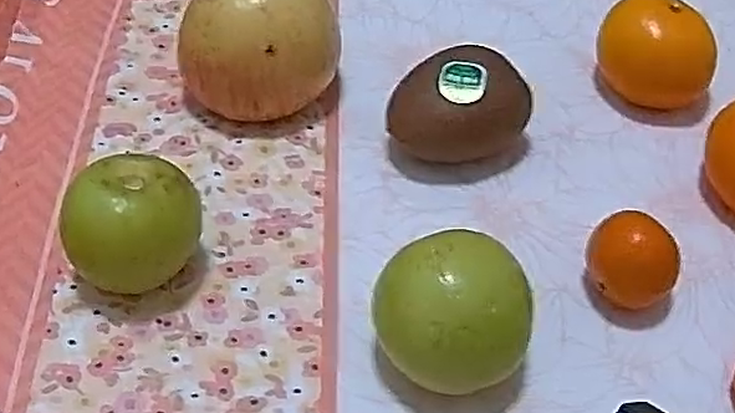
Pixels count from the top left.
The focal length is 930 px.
Input: Estimate the width of the large green apple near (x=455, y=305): is it below 7cm? (yes/no)
Output: Yes.
Input: To get to the large green apple, what vertical direction in the photo does the kiwi need to move in?
Output: Down.
Input: Is the kiwi thinner than 10cm in width? (yes/no)
Output: Yes.
